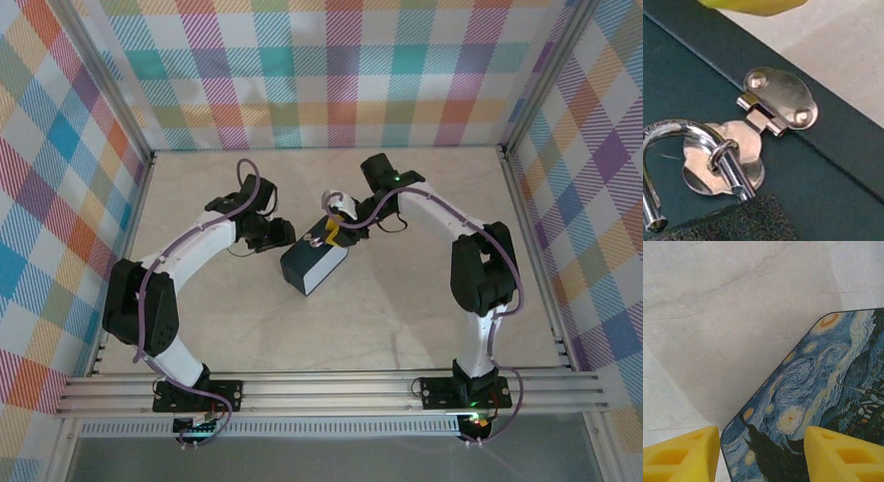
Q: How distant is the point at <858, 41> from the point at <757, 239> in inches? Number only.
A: 8.3
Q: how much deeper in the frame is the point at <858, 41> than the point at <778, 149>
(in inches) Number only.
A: 6.5
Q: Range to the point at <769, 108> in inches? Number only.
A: 4.6
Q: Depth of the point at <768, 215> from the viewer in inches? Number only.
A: 3.8
